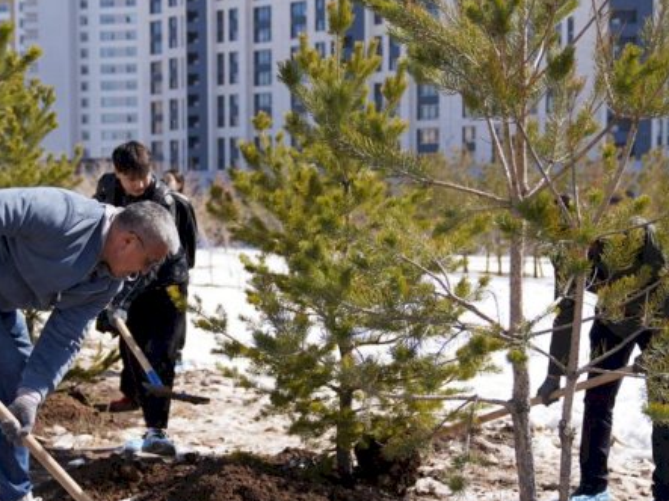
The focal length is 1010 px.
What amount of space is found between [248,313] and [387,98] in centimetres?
1056

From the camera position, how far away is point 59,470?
3.89m

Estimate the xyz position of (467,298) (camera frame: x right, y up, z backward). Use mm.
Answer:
(492, -177, -3788)

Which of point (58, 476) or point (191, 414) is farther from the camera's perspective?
point (191, 414)

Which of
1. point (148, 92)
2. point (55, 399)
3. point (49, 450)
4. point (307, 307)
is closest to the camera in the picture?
point (307, 307)

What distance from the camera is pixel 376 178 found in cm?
538

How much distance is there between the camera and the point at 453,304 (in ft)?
12.4

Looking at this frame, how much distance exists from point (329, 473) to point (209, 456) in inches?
34.8

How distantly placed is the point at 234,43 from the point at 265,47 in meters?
2.35

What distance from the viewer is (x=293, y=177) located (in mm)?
5622

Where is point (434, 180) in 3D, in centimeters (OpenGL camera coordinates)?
(35, 25, -357)

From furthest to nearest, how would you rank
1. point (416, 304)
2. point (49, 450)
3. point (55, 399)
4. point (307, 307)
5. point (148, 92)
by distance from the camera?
point (148, 92) → point (55, 399) → point (49, 450) → point (307, 307) → point (416, 304)

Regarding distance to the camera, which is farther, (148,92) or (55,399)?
(148,92)

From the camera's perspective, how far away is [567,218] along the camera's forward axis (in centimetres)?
355

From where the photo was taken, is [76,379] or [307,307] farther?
[76,379]

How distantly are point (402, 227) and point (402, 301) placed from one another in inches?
17.2

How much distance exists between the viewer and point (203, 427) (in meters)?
6.71

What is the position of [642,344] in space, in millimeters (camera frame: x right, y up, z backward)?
(1418, -437, -4762)

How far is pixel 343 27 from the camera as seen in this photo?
5.65 m

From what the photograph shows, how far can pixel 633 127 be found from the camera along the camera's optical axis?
3.46 meters

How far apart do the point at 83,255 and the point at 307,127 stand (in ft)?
6.86

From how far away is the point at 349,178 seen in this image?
17.6ft

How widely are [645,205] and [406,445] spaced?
46.3 inches
